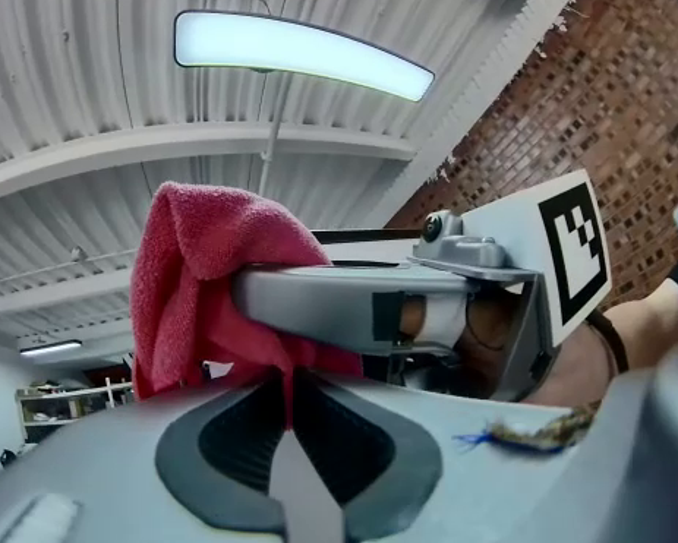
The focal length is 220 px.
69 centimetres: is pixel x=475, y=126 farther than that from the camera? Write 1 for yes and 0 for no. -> 1
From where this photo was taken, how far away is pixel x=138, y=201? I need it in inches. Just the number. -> 41.1
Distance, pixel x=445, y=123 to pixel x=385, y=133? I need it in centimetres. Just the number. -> 46.0
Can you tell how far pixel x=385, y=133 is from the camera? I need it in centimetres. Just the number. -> 155.6
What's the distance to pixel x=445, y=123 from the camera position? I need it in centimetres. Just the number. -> 135.9
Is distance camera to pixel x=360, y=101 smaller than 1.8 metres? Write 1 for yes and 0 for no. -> 1
